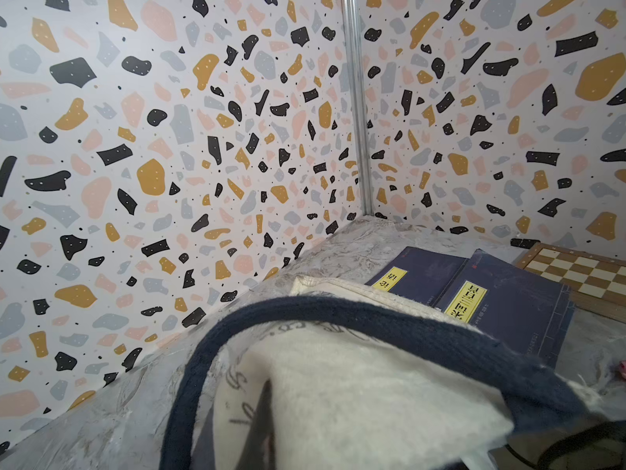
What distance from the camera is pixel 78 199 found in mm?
432

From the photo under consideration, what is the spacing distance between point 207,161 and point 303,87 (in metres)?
0.33

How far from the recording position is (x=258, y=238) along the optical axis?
711 mm

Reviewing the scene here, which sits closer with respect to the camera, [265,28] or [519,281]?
[519,281]

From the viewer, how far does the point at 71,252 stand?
43.5 cm

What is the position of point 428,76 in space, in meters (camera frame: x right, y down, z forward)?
(0.284, -0.372, 0.712)

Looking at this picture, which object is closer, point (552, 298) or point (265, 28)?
point (552, 298)

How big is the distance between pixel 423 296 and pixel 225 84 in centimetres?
57.5

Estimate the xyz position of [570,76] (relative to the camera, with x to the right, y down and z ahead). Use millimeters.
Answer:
(474, -275, 558)

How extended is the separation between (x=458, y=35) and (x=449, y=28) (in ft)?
0.09

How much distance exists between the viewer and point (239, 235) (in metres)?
0.67

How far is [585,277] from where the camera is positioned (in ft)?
1.67

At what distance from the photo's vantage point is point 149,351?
1.844 ft

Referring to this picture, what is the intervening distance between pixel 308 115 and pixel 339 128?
0.13 meters

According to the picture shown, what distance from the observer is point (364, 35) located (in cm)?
77.5

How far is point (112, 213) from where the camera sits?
470 millimetres

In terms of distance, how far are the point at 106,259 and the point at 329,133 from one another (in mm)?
649

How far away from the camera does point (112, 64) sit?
1.429ft

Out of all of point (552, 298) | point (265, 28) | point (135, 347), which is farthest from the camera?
point (265, 28)

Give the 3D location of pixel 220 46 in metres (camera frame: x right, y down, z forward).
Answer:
(-0.199, -0.373, 0.555)

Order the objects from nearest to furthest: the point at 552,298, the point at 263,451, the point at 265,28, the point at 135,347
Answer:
the point at 263,451 → the point at 552,298 → the point at 135,347 → the point at 265,28

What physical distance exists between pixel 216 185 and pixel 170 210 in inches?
4.61

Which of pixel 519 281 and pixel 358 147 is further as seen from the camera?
pixel 358 147
